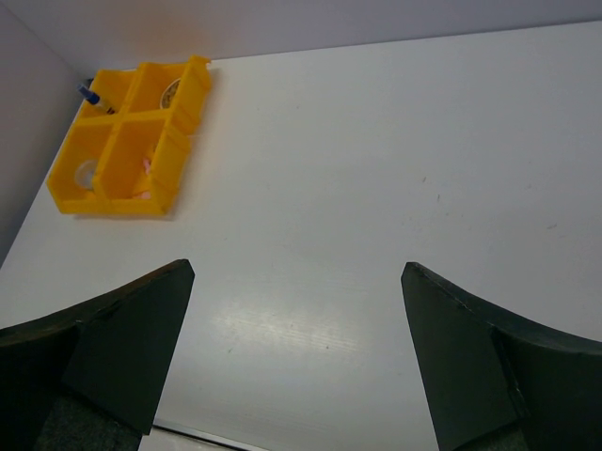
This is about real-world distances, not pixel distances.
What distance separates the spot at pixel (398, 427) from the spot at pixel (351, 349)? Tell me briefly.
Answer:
Around 10.7 cm.
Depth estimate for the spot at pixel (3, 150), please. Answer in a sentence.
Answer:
I'd estimate 77.2 cm.
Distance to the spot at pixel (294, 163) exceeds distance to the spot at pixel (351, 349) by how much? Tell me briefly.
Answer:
Roughly 14.6 cm farther from the camera.
